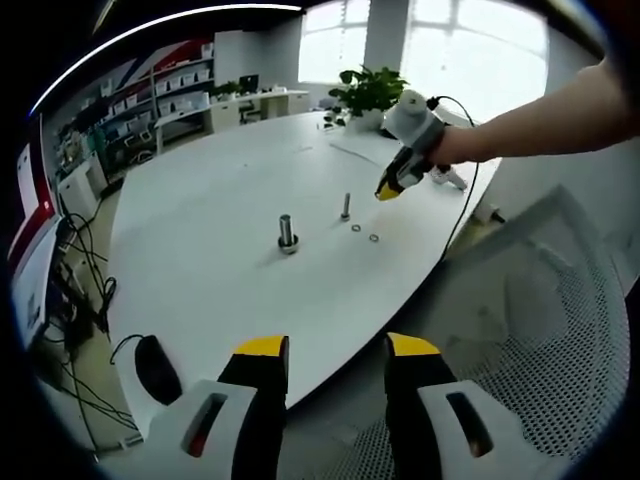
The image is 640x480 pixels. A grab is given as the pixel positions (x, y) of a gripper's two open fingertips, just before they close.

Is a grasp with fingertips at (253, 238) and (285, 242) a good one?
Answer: No

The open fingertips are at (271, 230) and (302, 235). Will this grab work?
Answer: Yes

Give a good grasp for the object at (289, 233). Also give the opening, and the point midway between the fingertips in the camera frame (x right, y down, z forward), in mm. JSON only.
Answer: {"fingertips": [[274, 235], [298, 232]], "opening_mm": 39, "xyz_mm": [-75, -15, 340]}

